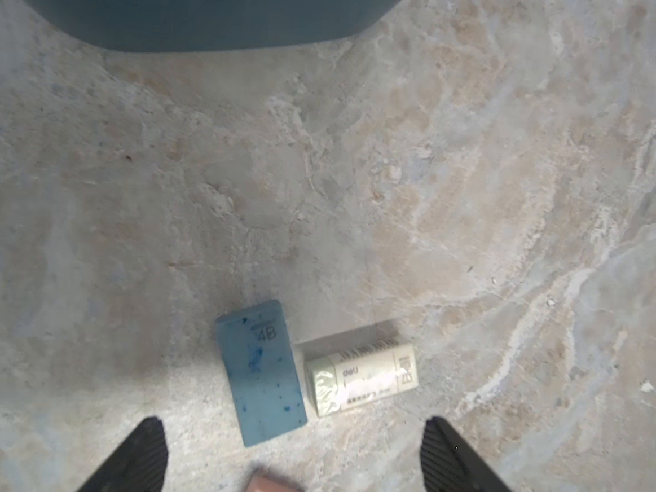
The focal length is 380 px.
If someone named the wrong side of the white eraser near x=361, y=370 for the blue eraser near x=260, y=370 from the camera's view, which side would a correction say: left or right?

left

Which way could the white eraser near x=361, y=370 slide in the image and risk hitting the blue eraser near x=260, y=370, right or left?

left

